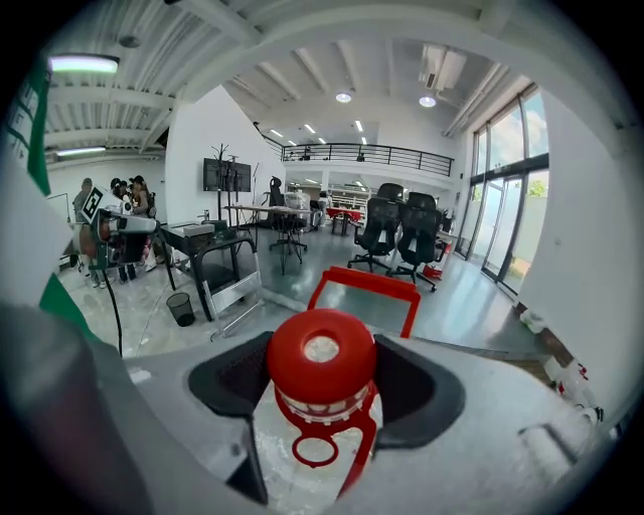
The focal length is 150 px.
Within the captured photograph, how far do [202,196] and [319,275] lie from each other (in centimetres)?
293.9

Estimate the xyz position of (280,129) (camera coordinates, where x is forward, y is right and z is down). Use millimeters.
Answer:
(5809, -2158, -6326)

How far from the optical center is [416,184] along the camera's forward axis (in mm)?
5377

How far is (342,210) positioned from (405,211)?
8.476ft

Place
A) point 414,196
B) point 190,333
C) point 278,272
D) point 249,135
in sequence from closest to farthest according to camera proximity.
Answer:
1. point 190,333
2. point 414,196
3. point 278,272
4. point 249,135

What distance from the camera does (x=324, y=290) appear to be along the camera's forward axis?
1.570 metres

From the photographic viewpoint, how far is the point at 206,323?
122.4 centimetres

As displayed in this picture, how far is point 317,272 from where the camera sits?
1.954m

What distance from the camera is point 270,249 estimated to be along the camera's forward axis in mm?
2521

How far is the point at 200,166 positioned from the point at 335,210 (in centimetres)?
334.0

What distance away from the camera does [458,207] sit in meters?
4.048

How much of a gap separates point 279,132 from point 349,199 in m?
4.890

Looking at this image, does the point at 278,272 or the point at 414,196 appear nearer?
the point at 414,196

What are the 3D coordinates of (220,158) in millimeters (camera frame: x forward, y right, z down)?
(1892, -1680, -1650)

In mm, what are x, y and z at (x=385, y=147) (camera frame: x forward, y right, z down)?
(5060, 2448, -4576)

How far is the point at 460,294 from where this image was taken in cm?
173.6

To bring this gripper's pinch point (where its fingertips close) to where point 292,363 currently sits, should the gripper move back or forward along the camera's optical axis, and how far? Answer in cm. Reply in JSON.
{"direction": "back", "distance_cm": 3.9}

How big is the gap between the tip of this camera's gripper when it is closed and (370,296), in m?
1.559

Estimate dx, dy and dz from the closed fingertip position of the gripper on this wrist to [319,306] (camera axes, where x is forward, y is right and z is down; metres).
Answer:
(1.208, -0.043, 0.352)

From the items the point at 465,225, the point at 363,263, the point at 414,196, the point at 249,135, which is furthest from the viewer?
the point at 465,225

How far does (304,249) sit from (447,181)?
6223mm

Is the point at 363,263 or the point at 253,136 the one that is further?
the point at 253,136

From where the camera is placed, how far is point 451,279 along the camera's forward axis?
221.7 centimetres

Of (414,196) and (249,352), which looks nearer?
(249,352)

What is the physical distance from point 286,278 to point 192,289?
4.388ft

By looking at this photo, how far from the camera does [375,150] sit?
5.208 m

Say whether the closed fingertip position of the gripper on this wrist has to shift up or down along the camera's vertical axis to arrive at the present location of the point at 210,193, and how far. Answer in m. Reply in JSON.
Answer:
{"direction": "up", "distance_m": 1.494}
